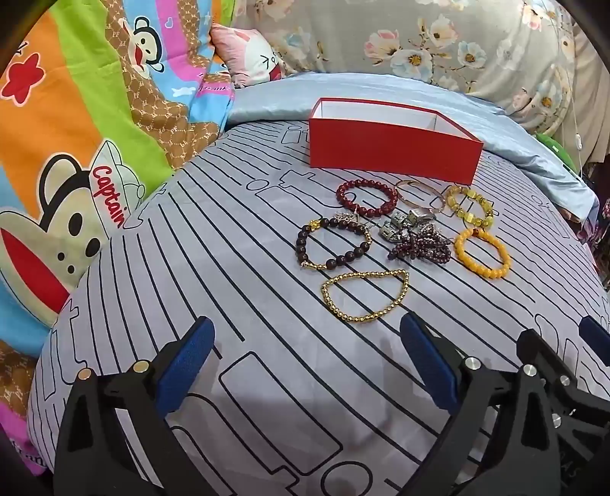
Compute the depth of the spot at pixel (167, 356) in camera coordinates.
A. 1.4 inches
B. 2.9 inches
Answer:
B. 2.9 inches
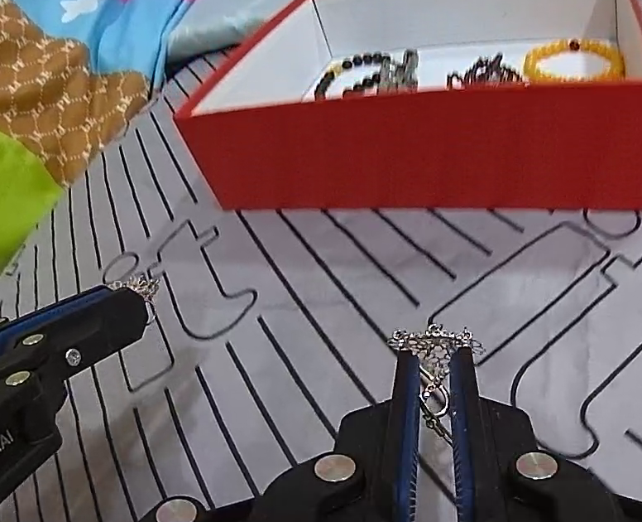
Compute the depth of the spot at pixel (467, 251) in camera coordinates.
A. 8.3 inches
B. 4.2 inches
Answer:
A. 8.3 inches
